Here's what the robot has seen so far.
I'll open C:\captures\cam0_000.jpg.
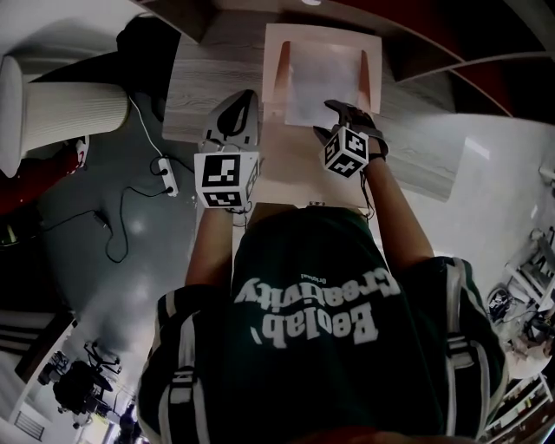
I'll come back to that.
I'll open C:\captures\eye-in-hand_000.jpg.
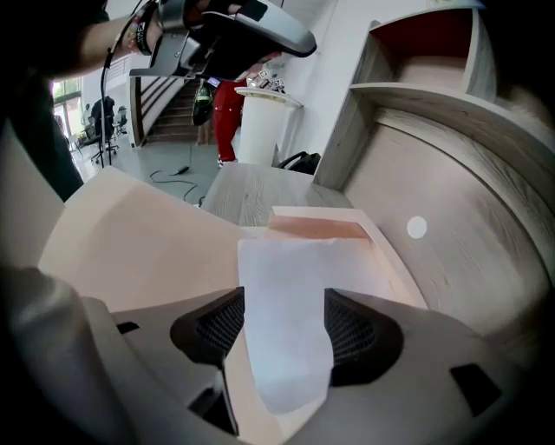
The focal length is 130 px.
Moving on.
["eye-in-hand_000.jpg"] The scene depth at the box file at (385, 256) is 21 cm.
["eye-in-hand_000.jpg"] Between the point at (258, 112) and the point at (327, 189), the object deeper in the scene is the point at (258, 112).
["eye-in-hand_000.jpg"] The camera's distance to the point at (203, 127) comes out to 158 cm.
